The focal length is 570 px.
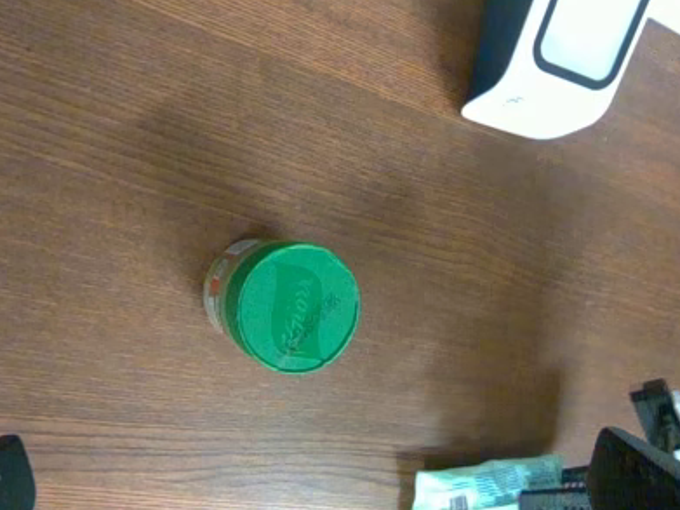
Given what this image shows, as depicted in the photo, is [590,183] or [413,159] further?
[590,183]

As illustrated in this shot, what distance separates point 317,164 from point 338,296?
0.374ft

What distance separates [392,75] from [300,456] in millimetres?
265

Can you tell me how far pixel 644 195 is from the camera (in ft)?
1.642

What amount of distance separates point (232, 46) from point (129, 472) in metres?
0.263

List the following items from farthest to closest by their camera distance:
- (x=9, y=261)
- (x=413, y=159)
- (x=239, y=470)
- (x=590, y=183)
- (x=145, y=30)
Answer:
(x=590, y=183) → (x=413, y=159) → (x=239, y=470) → (x=145, y=30) → (x=9, y=261)

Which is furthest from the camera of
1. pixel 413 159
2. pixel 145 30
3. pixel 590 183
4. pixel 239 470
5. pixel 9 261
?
pixel 590 183

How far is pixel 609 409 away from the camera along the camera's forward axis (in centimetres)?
49.7

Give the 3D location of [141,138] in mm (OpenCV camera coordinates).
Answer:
(-114, -67, 321)

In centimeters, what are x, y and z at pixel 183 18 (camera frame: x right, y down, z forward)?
(-9.2, -13.8, 32.8)

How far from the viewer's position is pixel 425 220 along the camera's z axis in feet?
1.334

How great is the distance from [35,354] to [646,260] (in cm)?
48.4

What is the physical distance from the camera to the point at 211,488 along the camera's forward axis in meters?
0.350

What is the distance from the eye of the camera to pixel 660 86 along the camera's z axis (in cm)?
50.0

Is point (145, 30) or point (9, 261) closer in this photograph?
point (9, 261)

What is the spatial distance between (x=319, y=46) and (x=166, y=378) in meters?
0.229

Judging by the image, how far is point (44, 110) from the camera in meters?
0.299

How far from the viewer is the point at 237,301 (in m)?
0.268

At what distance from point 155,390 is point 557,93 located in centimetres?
31.3

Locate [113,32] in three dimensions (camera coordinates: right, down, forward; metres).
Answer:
(-0.127, -0.125, 0.312)

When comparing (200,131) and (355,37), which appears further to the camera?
(355,37)

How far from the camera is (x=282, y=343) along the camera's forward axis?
278 millimetres

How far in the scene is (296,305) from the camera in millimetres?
280
